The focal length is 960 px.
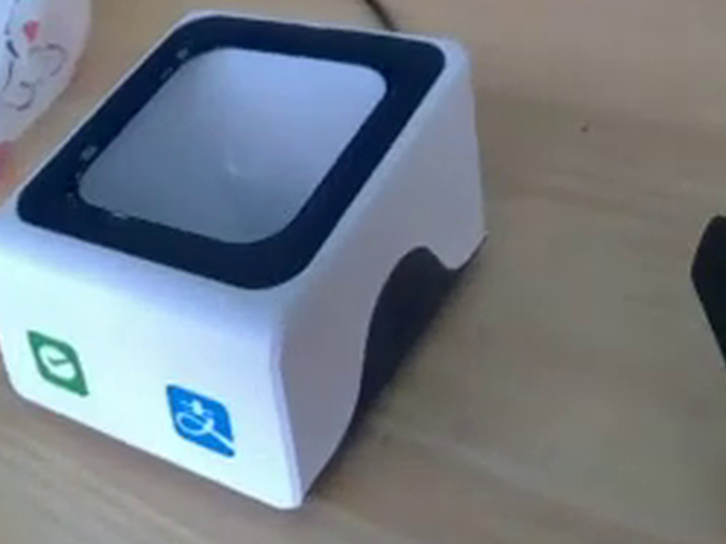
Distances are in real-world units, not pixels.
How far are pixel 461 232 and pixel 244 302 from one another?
0.082 m

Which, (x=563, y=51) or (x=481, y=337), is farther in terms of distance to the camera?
(x=563, y=51)

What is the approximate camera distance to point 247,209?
23.4 centimetres

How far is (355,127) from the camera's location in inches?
9.34

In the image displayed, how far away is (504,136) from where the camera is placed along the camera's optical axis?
32.6 centimetres

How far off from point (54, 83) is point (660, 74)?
0.749 feet

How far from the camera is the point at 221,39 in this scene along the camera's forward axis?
267 mm

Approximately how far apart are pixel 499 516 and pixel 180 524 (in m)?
0.074

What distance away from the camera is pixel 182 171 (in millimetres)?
244

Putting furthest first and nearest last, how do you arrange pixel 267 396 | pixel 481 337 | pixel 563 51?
pixel 563 51, pixel 481 337, pixel 267 396

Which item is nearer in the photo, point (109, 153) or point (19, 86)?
point (109, 153)

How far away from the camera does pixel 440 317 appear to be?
266 mm

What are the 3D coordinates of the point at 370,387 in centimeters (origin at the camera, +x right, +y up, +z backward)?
(0.1, -2.9, -23.4)

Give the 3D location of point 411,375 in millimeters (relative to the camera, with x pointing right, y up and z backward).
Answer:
(12, -28, -250)

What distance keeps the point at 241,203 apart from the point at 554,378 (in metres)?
0.089

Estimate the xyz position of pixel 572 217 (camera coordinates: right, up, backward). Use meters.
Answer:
(0.061, 0.015, -0.289)

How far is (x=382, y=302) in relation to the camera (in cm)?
22.8

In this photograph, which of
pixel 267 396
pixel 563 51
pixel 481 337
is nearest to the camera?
pixel 267 396

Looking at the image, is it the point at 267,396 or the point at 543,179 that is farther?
the point at 543,179

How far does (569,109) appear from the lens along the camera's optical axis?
0.329 metres

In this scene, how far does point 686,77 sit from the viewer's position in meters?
0.326

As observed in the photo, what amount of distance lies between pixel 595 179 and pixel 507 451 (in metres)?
0.107

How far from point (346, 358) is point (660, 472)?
73mm
